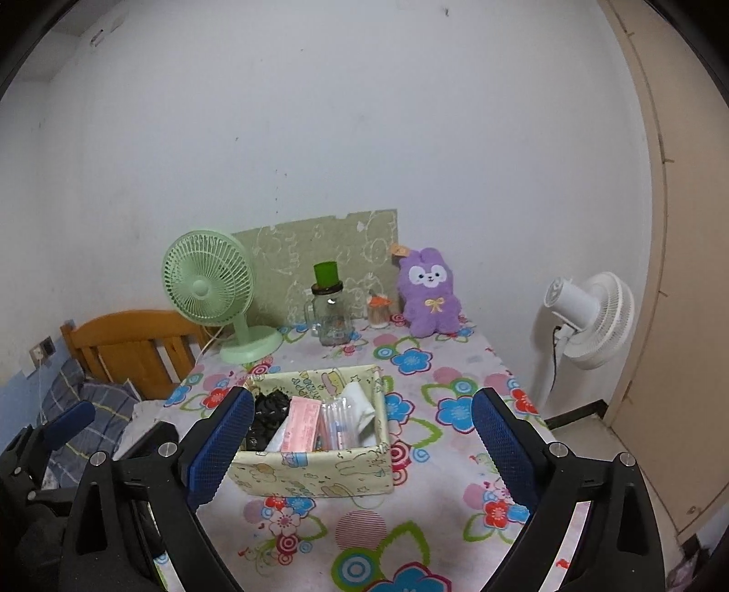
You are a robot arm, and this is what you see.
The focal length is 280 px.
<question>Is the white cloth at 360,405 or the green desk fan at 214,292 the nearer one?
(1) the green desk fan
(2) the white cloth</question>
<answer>(2)</answer>
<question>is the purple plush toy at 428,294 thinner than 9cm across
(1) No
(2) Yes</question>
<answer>(1)</answer>
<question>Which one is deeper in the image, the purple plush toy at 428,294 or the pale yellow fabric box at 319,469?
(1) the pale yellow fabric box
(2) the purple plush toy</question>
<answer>(2)</answer>
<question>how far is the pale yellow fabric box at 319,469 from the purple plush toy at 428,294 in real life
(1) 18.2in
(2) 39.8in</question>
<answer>(1)</answer>
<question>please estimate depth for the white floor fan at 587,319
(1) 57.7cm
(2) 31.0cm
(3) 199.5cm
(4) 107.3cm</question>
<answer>(1)</answer>
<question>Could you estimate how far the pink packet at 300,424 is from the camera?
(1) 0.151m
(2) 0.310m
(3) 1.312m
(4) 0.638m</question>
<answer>(2)</answer>
